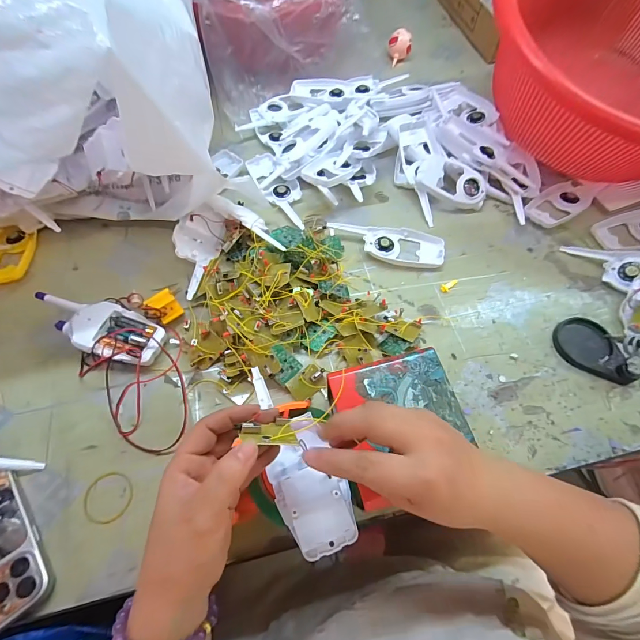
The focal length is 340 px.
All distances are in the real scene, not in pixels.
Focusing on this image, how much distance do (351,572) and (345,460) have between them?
31.8 centimetres

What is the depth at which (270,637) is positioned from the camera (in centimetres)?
37.6

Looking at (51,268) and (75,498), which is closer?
(75,498)

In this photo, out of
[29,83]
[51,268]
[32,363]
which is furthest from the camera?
[51,268]

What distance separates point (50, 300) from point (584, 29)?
93.3 centimetres

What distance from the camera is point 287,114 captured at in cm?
61.3

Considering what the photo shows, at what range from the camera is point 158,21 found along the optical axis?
343mm

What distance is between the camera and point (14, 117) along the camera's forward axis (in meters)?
0.28

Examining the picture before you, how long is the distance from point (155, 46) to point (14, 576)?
0.51 m

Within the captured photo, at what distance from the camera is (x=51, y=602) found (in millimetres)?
319

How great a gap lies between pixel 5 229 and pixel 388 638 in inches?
26.42

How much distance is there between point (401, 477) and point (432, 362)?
0.15 metres

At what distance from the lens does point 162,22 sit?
13.71 inches

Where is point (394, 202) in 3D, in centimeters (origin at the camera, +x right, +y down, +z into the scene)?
(11.8, -18.7, 54.6)

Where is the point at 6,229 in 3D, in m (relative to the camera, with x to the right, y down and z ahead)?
(-0.454, -0.132, 0.498)

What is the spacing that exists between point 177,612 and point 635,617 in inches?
11.75

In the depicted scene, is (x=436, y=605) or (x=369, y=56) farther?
(x=369, y=56)

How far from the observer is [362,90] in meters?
0.64

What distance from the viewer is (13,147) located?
0.938 ft

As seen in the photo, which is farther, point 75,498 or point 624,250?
point 624,250

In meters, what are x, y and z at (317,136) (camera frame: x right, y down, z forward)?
(-0.003, -0.285, 0.535)

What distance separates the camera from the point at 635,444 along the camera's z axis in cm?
37.4

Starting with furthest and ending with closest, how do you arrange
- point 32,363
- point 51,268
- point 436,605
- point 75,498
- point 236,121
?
point 236,121 > point 51,268 > point 32,363 > point 75,498 > point 436,605
